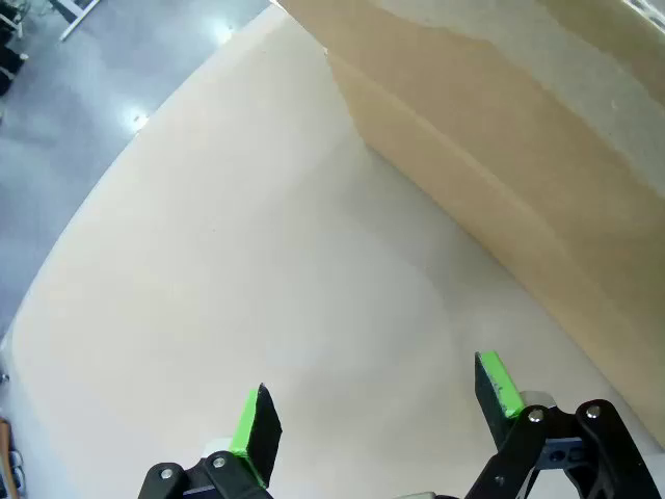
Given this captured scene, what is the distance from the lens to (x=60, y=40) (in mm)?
1885

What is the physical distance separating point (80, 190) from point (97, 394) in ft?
5.331

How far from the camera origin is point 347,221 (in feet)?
0.840

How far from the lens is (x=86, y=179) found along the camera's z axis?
1517 mm

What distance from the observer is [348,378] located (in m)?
0.242

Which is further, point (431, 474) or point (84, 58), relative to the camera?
point (84, 58)

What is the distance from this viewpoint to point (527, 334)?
218 mm

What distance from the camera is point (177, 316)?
279 mm

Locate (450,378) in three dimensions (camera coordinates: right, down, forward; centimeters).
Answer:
(7.8, 8.1, 22.6)

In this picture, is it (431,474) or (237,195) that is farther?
(237,195)

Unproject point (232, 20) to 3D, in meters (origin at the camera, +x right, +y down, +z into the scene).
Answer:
(-0.441, -1.052, 1.433)

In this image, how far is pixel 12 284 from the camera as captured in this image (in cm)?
159.6

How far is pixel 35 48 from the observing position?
200.4 centimetres

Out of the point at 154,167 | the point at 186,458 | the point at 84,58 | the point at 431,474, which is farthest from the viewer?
the point at 84,58

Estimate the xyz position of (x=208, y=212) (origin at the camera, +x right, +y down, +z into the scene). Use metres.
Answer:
(-0.095, -0.032, 0.284)

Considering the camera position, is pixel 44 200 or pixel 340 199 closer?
pixel 340 199

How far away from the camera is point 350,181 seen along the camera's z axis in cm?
25.9

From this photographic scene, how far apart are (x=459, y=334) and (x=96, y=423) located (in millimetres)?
337

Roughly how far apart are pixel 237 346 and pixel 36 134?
7.941 feet

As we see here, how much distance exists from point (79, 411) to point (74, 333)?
0.081 metres

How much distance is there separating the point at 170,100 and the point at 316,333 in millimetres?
249

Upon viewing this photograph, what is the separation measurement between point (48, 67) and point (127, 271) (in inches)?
107.17

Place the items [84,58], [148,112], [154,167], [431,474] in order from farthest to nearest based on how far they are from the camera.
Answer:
[84,58] > [148,112] > [154,167] > [431,474]
